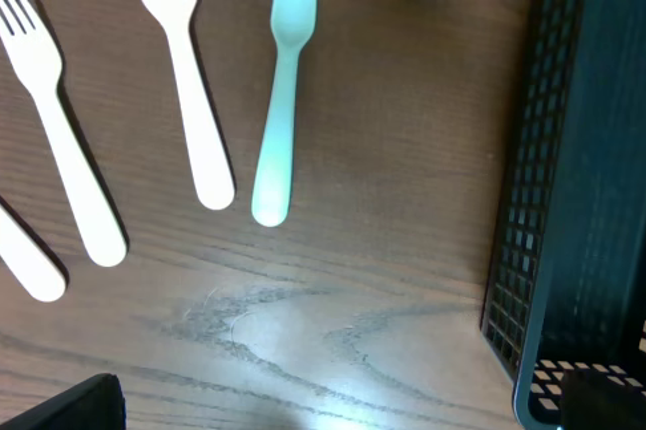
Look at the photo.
Question: After turning the picture upside down, would the white spoon near 40,278 end up nearer the bottom edge than the fork near 23,32?
Answer: No.

Question: If the picture loses rows of pixels from its top, does the white spoon near 40,278 outlast the fork near 23,32?
Answer: Yes.

